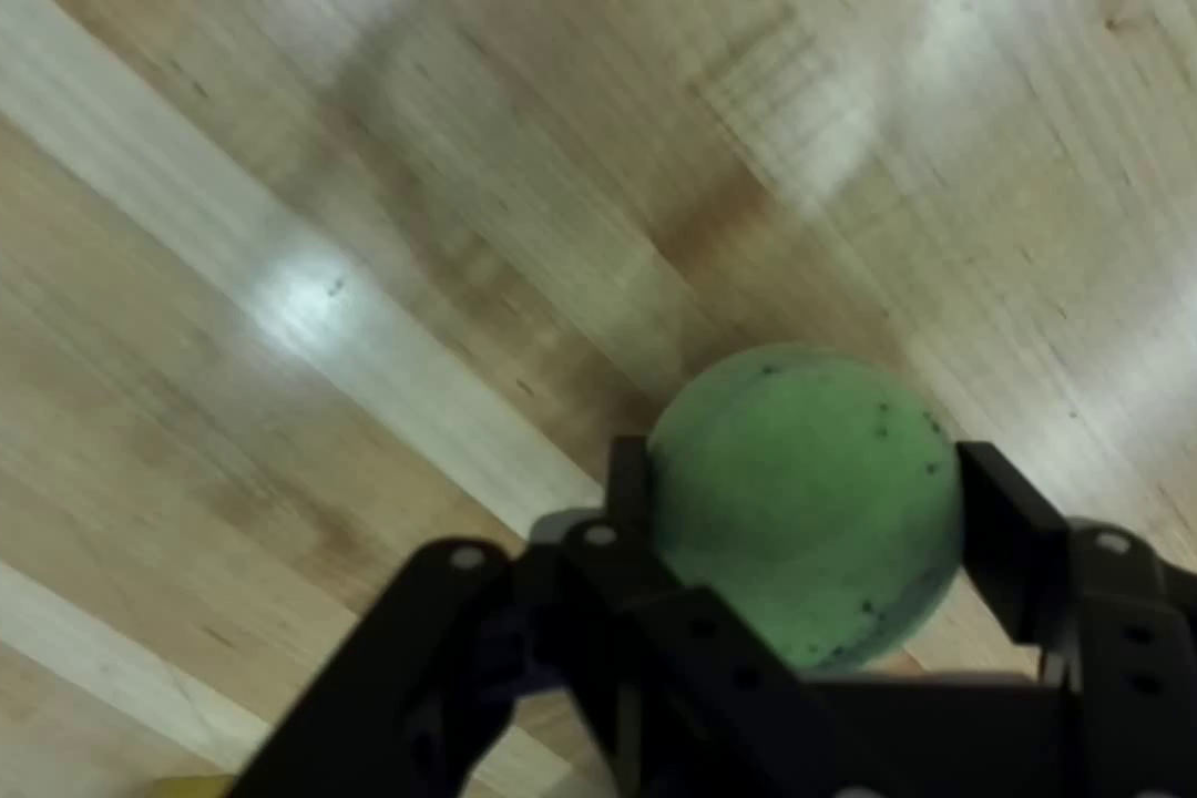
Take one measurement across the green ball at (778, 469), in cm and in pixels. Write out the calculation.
Physical size: about 6.3 cm
Opposite edges: (681, 391), (941, 601)
Size in pixels = sqrt((941 - 681)^2 + (601 - 391)^2) = 334 px
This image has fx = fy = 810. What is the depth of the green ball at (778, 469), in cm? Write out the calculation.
Depth = focal length * physical size / size in pixels = 810 * 6.3 / 334 = 15.3 cm
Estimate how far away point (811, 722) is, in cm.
7.6
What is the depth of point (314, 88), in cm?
16.6
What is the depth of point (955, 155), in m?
0.175
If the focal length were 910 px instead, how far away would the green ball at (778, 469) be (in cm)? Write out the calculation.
Depth = focal length * physical size / size in pixels = 910 * 6.3 / 334 = 17.2 cm
